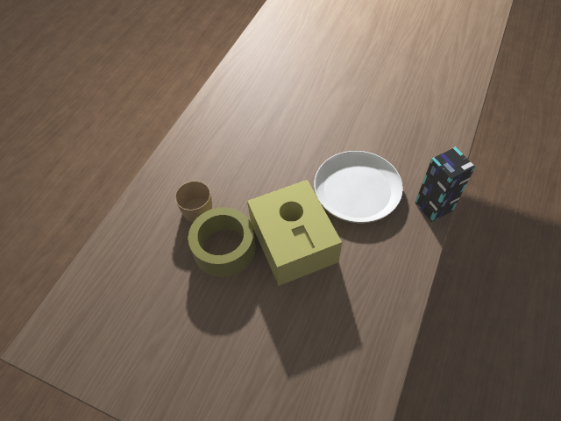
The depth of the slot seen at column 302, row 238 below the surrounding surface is 0.006 meters.
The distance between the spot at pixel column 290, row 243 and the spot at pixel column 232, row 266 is 0.102 meters.
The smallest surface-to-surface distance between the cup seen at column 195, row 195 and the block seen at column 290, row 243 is 0.070 meters.
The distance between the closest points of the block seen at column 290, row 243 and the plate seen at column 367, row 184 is 0.016 meters.
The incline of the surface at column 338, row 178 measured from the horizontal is 0°.
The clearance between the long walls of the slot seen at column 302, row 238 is 0.021 meters.
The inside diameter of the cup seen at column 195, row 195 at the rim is 0.059 meters.
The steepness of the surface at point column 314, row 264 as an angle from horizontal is 90°.
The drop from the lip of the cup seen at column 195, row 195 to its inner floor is 0.046 meters.
